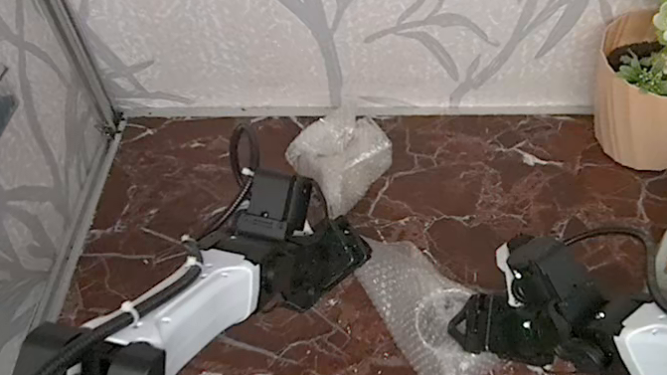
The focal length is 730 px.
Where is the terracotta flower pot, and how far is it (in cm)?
(626, 112), 105.2 cm
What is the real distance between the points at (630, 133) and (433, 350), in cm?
45.4
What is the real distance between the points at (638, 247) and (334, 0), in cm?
58.2
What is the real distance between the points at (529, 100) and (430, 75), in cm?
18.1
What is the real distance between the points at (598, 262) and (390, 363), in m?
0.33
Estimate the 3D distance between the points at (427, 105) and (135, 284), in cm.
54.9
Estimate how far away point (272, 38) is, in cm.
116.0
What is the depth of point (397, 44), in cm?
116.8
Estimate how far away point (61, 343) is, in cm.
46.8
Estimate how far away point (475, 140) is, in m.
1.20
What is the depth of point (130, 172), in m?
1.15
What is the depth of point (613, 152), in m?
1.14
